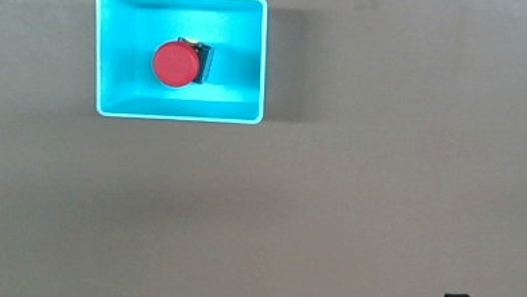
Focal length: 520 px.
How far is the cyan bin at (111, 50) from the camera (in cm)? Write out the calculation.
Physical size ≈ 15.3 cm
Edges: (96, 52), (265, 61)
Size in pixels = √((265 − 96)² + (61 − 52)²) = 169 px
Distance = focal length × physical size ÷ size in pixels = 520 × 15.3 ÷ 169 = 47.1 cm
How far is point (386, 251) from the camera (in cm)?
53.8
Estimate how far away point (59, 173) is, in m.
0.524
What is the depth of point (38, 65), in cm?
51.0
